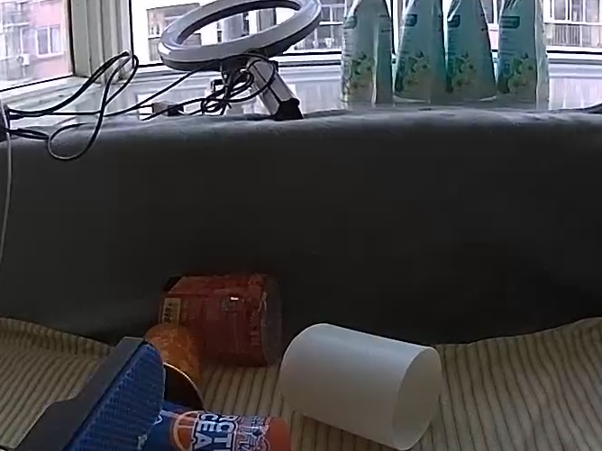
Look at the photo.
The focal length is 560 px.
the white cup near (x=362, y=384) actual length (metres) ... 0.116
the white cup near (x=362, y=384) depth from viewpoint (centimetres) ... 33.9
